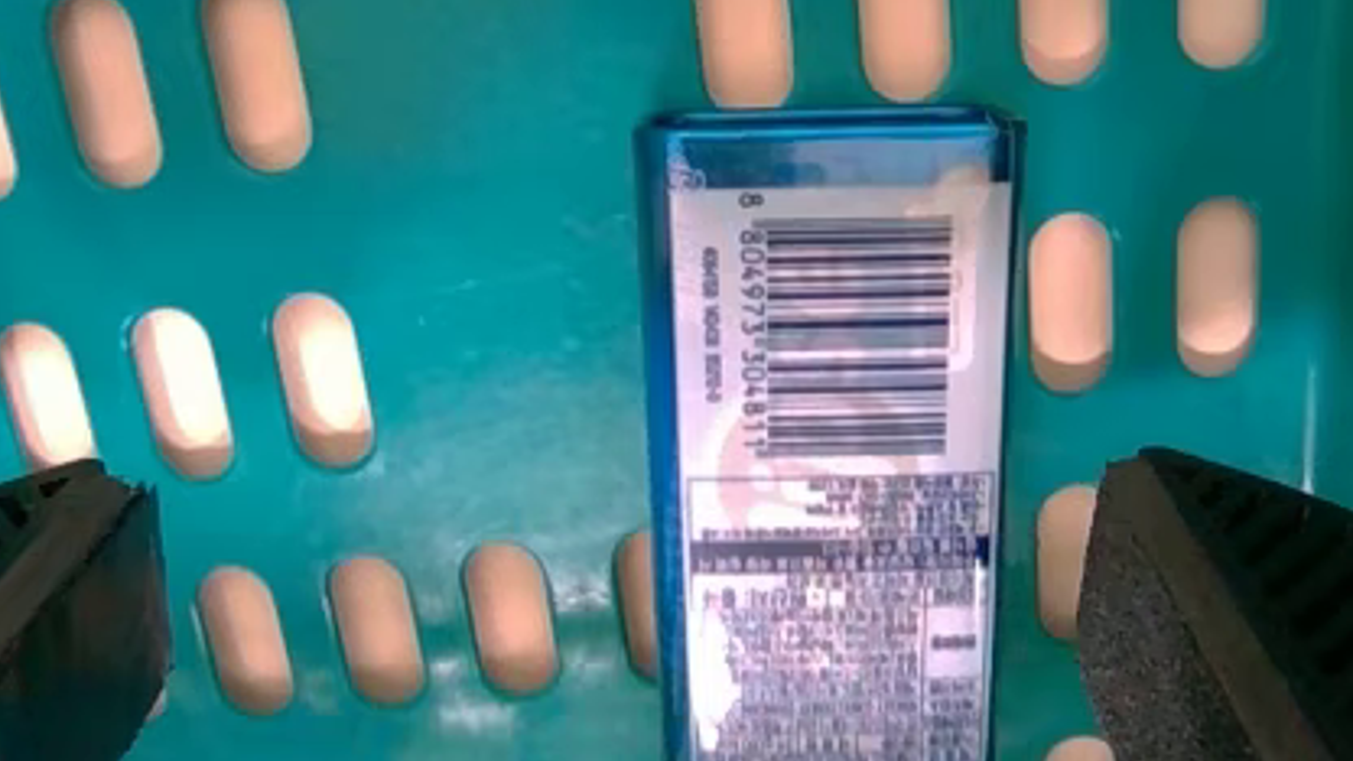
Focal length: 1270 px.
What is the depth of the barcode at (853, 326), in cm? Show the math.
Actual size ≈ 2.7 cm
Edges: (853, 219), (853, 453)
Size in the image = 453 - 219 = 234 px
Depth = focal length × actual size / size in the image = 1270 × 2.7 / 234 = 14.7 cm
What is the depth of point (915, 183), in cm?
13.6
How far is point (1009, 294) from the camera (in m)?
0.141
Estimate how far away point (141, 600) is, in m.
0.110
